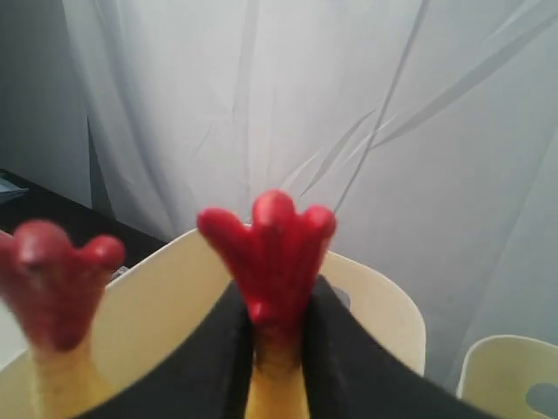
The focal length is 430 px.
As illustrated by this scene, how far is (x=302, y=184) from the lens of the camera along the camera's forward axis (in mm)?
497

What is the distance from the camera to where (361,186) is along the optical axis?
0.459 meters

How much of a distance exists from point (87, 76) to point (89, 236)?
1.000 feet

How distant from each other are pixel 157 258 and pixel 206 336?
22.4 centimetres

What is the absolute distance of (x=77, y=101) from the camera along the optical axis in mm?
806

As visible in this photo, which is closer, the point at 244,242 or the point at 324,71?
the point at 244,242

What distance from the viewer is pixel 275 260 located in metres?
0.086

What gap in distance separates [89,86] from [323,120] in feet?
1.539

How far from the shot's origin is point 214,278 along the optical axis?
1.129 feet

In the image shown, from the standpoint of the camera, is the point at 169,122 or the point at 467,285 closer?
the point at 467,285

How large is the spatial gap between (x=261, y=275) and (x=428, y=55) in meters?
0.350

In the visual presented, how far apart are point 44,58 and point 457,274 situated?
0.786 metres

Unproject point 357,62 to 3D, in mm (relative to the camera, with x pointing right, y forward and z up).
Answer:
(77, 413, 123)

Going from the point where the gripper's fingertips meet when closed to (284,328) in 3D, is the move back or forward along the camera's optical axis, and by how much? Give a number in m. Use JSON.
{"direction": "back", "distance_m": 0.026}

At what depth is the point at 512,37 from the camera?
0.347 meters

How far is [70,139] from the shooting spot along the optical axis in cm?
86.4

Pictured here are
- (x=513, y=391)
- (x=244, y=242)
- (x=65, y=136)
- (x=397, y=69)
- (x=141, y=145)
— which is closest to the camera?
(x=244, y=242)

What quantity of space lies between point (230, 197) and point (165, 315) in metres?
0.283

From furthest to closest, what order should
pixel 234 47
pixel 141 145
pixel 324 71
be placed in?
1. pixel 141 145
2. pixel 234 47
3. pixel 324 71

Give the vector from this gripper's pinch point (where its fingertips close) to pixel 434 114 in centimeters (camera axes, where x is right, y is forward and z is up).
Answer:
(14.4, 27.5, 10.1)

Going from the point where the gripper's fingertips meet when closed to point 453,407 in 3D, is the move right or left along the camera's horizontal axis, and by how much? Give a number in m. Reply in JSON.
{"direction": "right", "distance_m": 0.025}

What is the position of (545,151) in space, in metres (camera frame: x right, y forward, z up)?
(0.225, 0.364, 0.033)

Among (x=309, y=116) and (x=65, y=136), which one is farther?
(x=65, y=136)

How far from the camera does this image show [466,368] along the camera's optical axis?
0.248 meters

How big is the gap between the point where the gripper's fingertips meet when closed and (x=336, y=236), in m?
0.384

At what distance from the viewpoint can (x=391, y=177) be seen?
1.436 ft

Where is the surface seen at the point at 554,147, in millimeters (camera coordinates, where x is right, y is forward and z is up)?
(230, 361, 35)
